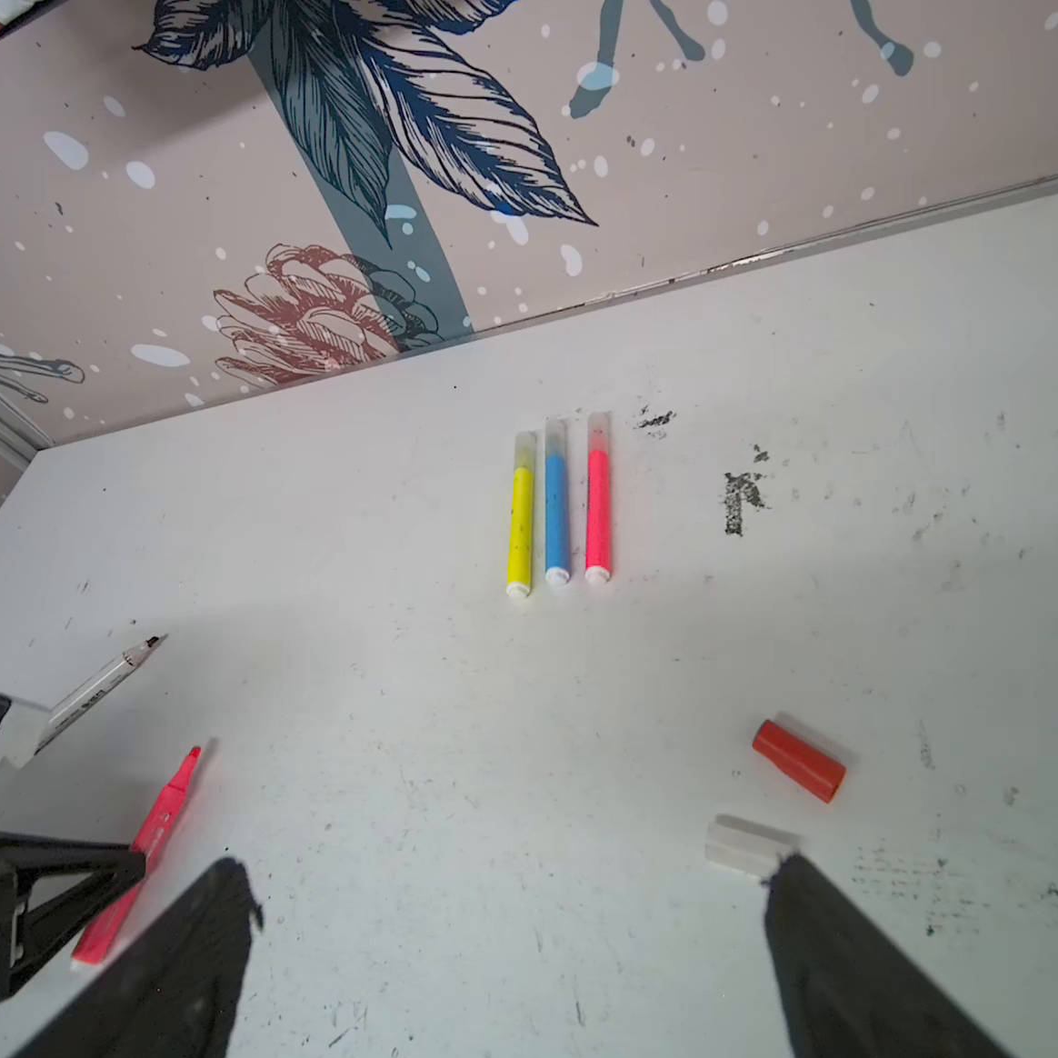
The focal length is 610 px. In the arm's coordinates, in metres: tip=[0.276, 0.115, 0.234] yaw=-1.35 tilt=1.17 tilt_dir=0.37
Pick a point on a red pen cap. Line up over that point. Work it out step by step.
Red pen cap: pixel (819, 774)
Spot straight below the gripper: (676, 1000)
Offset right in the image ≈ 0.078 m
Offset up in the image ≈ 0.075 m
Image right, in the arm's axes = (cos(yaw), sin(yaw)) = (cos(-1.35), sin(-1.35)) = (0.219, -0.976)
Image up, in the arm's axes = (-sin(yaw), cos(yaw)) = (0.976, 0.219)
Move = offset right * image right + offset up * image up = 0.078 * (0.219, -0.976) + 0.075 * (0.976, 0.219) = (0.090, -0.060) m
Goal = tip + move = (0.276, 0.115) + (0.090, -0.060) = (0.366, 0.055) m
Distance to move = sqrt(0.090^2 + (-0.060)^2) = 0.108 m
Already lined up (within 0.02 m)? 0.108 >= 0.02, so no
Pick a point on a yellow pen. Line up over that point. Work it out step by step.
Yellow pen: pixel (528, 437)
Spot straight below the gripper: (676, 1000)
Offset right in the image ≈ -0.054 m
Offset up in the image ≈ 0.338 m
Image right, in the arm's axes = (cos(yaw), sin(yaw)) = (cos(-1.35), sin(-1.35)) = (0.219, -0.976)
Image up, in the arm's axes = (-sin(yaw), cos(yaw)) = (0.976, 0.219)
Move = offset right * image right + offset up * image up = -0.054 * (0.219, -0.976) + 0.338 * (0.976, 0.219) = (0.318, 0.127) m
Goal = tip + move = (0.276, 0.115) + (0.318, 0.127) = (0.594, 0.242) m
Distance to move = sqrt(0.318^2 + 0.127^2) = 0.342 m
Already lined up (within 0.02 m)? 0.342 >= 0.02, so no
